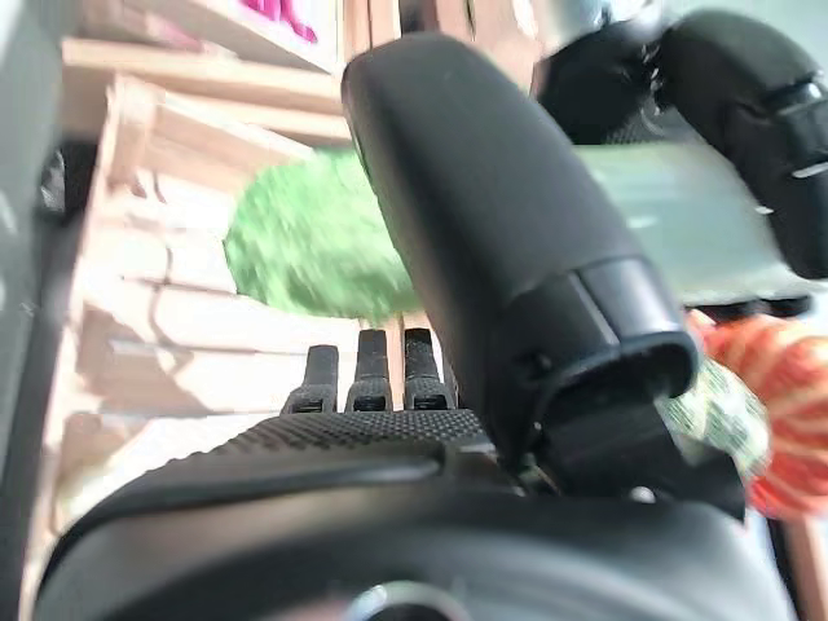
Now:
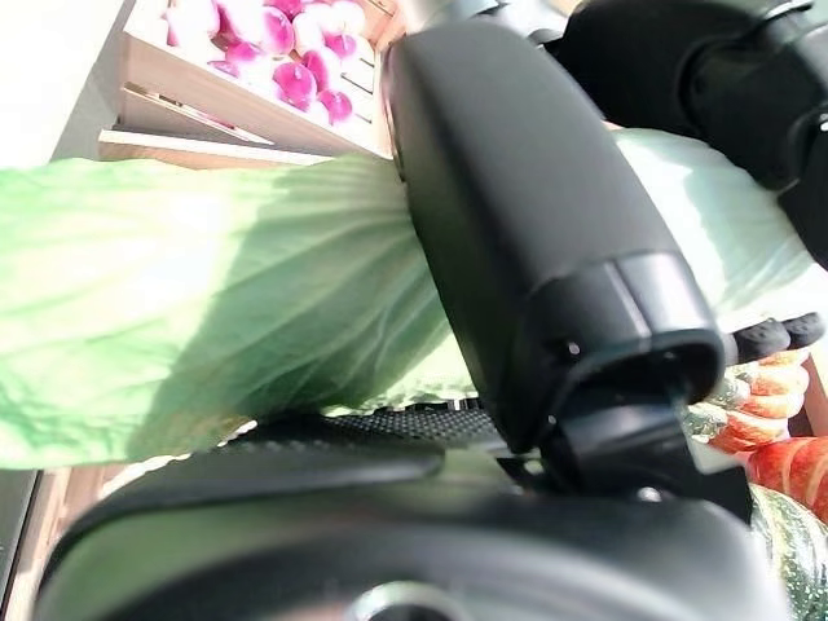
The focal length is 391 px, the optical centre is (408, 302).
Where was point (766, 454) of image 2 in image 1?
hidden
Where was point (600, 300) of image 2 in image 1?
moved
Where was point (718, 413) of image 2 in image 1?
hidden
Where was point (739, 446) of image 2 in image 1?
hidden
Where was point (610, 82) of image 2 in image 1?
out of view
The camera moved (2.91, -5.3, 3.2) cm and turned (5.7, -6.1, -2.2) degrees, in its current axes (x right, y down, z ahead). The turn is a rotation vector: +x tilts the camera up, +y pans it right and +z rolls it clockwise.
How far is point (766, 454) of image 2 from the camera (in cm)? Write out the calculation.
In image 1: hidden, so can't triangulate
Depth by eye ≈ 41.8 cm
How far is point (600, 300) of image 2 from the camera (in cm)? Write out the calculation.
In image 1: it moved, so can't triangulate
Depth by eye ≈ 4.9 cm
